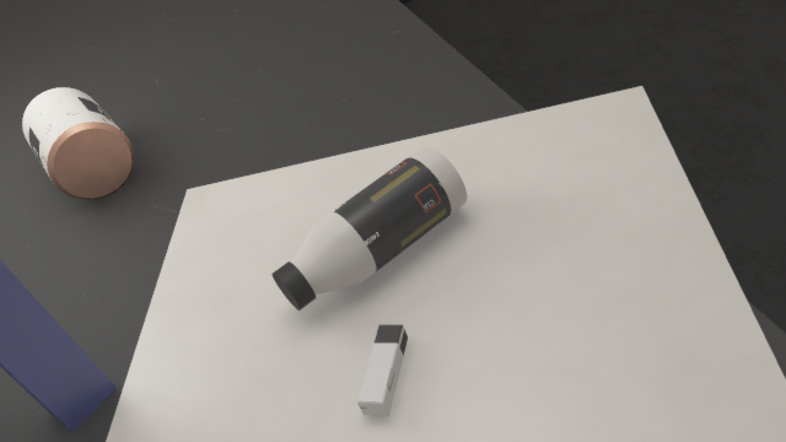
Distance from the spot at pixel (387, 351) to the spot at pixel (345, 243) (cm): 7.6
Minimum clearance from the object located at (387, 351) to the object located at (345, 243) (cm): 3.9
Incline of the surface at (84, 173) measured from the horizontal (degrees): 90
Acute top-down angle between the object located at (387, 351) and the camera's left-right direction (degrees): 77
